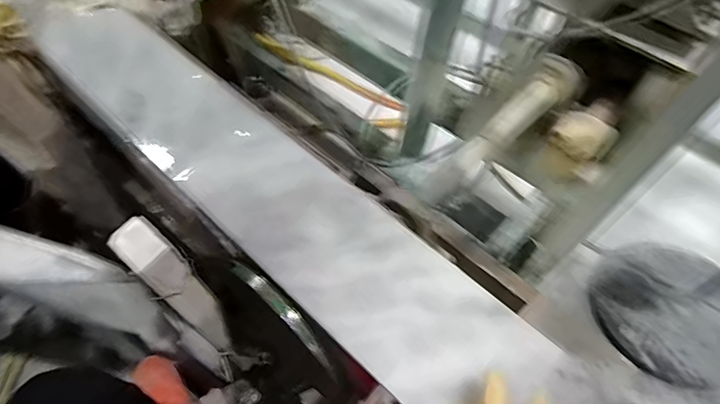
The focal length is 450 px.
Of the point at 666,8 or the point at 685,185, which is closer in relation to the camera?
the point at 666,8

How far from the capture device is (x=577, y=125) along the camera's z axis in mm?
816

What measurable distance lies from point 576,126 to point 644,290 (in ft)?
2.274

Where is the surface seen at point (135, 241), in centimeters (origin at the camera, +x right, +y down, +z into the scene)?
(-27.7, 4.9, 53.1)

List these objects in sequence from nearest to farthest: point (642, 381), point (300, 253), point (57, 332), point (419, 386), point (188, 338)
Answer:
point (419, 386) → point (300, 253) → point (188, 338) → point (57, 332) → point (642, 381)

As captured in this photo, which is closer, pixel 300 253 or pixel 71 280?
pixel 300 253

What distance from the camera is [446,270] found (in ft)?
1.676

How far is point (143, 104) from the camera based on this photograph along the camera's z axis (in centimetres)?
62.7

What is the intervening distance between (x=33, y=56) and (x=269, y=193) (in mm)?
459

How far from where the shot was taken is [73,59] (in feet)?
2.135

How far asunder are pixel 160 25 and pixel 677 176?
1610 mm

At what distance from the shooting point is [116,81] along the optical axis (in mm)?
642

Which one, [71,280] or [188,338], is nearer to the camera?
[71,280]

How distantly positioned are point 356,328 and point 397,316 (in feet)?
0.149

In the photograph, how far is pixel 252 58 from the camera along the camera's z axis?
4.994 ft

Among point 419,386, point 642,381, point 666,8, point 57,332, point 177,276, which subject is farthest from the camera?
point 642,381

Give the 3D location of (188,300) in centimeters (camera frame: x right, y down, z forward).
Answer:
(-23.8, 13.5, 59.5)

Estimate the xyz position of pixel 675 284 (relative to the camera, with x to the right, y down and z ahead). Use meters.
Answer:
(0.790, 0.215, 1.233)

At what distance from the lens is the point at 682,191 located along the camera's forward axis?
1580 mm

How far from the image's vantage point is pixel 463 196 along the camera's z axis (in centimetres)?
117.0

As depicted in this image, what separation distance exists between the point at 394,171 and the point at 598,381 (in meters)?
0.770

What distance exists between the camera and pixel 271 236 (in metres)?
0.515

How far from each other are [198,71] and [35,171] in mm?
360
